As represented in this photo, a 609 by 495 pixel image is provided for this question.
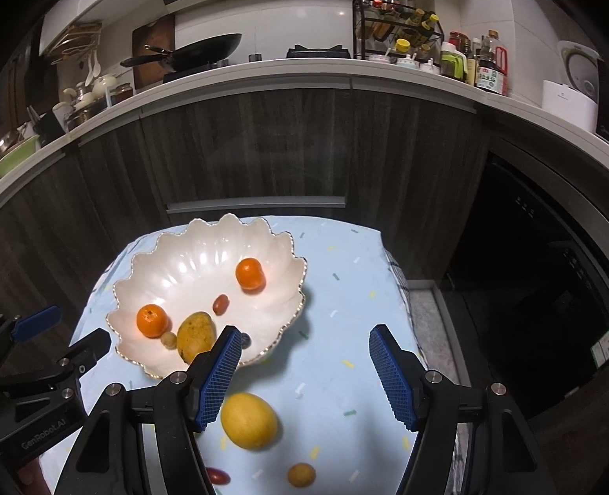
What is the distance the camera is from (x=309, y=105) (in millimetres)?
523

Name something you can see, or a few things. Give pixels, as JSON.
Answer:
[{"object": "red label", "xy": [491, 74]}, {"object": "black wok", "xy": [199, 50]}]

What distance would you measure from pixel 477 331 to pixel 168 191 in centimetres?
105.9

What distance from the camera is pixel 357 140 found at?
57.3cm

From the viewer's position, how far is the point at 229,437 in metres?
0.166

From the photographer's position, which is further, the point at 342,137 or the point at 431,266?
the point at 431,266

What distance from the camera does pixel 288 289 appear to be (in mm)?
316

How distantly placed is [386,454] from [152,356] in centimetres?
29.7

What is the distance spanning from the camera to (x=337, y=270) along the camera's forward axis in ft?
1.253

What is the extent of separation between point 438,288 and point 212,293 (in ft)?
2.743

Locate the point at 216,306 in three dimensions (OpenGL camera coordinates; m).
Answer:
(-0.121, -0.079, -0.310)

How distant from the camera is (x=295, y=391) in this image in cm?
23.5

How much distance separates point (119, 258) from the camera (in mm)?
405

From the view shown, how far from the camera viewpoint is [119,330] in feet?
0.760

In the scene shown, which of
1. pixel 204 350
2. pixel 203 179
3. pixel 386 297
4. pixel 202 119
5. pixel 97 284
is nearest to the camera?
pixel 204 350

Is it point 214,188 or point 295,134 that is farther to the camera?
point 214,188

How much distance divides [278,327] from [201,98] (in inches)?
23.06

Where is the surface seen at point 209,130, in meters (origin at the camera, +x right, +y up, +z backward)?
(-0.253, 0.319, -0.562)
